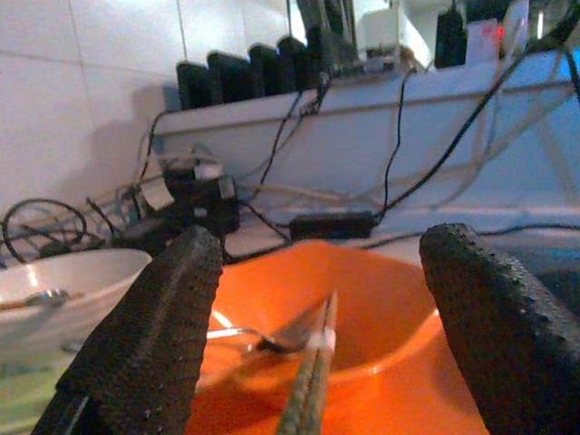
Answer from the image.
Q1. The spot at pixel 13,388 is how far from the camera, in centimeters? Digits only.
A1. 26.8

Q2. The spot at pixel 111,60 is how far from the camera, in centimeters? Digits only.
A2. 69.4

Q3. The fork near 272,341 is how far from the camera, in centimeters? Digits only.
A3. 24.8

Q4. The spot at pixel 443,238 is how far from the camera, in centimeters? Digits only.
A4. 9.0

